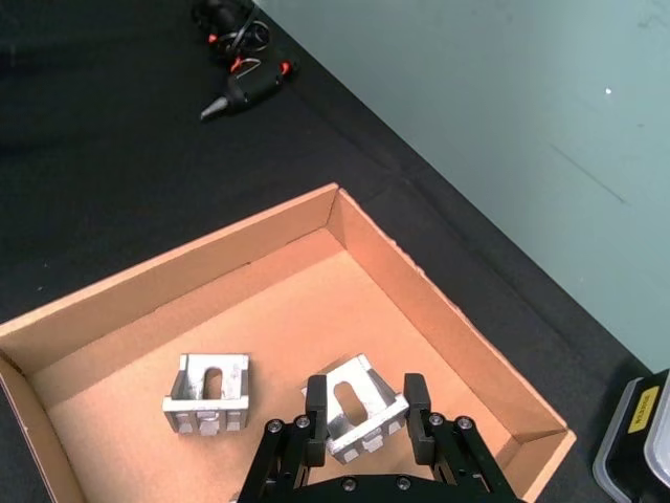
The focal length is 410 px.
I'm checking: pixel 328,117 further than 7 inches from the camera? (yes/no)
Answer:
Yes.
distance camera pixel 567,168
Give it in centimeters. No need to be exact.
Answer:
55 centimeters.
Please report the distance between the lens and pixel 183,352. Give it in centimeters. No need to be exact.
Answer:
22 centimeters.
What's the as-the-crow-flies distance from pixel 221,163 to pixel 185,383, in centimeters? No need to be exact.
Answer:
17 centimeters.
